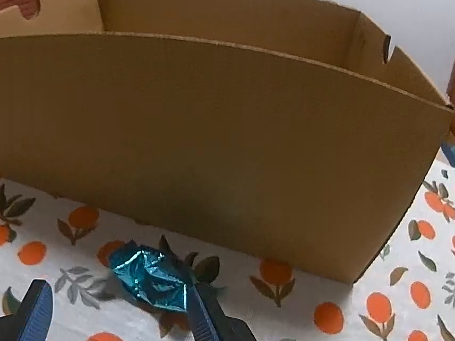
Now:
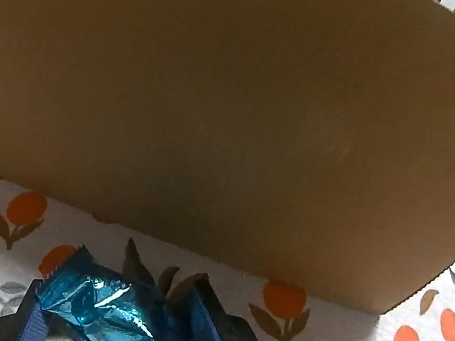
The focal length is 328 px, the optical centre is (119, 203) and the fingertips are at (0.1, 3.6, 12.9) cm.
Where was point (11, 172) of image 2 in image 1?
[67, 192]
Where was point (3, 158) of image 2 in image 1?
[60, 182]
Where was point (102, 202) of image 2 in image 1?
[140, 211]
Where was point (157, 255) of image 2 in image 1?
[182, 245]
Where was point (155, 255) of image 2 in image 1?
[181, 245]
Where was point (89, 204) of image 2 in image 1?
[131, 213]
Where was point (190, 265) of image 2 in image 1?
[206, 251]
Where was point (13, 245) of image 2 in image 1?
[76, 242]
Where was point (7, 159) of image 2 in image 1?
[63, 183]
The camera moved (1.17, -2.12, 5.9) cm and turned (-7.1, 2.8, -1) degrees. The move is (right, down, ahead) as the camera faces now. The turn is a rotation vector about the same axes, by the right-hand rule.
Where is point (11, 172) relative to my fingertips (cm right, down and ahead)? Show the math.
Match in image 1: (67, 192)
Lens distortion: too large to triangulate
Depth ~ 16.2 cm
Right of the camera ~ -5.6 cm
Down from the camera ~ -1.6 cm
From the fingertips = (right, down, depth) - fingertips = (-5.6, -1.6, 16.2) - (0.1, 3.6, 12.9) = (-5.7, -5.2, 3.3) cm
Between the fingers? no
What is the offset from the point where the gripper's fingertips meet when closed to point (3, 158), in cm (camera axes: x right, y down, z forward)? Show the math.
Match in image 1: (60, 182)
Lens distortion: too large to triangulate
Depth ~ 15.5 cm
Right of the camera ~ -5.8 cm
Down from the camera ~ -2.2 cm
From the fingertips = (right, down, depth) - fingertips = (-5.8, -2.2, 15.5) - (0.1, 3.6, 12.9) = (-5.9, -5.8, 2.6) cm
Between the fingers? no
